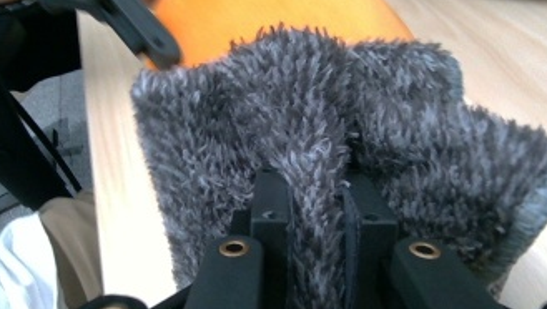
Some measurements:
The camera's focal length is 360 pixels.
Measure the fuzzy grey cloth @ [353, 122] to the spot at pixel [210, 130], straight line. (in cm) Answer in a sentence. That's roughly 3.6 cm.
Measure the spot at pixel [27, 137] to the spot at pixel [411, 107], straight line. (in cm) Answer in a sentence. That's roughly 47.8 cm.
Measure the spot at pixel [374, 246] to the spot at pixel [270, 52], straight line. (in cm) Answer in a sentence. That's roughly 5.0 cm.
